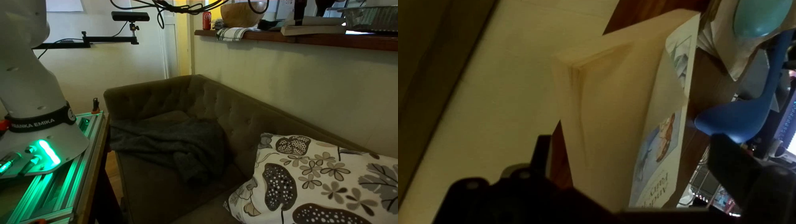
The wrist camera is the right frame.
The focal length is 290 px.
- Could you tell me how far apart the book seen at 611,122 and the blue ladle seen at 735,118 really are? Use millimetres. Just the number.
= 210
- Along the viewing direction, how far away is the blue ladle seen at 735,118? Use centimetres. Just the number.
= 35.2
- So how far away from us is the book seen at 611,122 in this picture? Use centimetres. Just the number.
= 20.5
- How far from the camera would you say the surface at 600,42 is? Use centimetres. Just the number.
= 18.9
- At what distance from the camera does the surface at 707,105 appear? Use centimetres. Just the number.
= 37.9
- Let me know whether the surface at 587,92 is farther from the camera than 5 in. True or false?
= true
